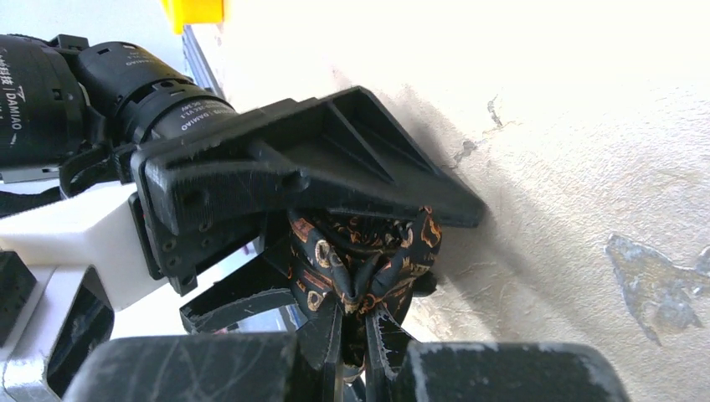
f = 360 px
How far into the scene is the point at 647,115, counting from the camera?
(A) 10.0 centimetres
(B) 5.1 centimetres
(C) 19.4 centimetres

A

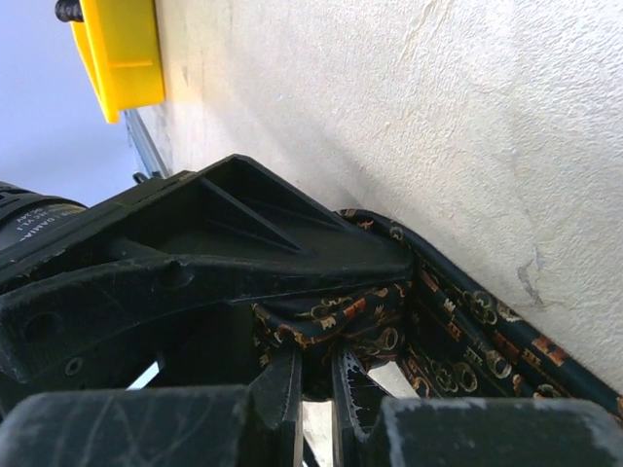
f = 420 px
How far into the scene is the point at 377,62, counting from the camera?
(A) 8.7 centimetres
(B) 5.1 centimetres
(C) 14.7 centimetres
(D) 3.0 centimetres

C

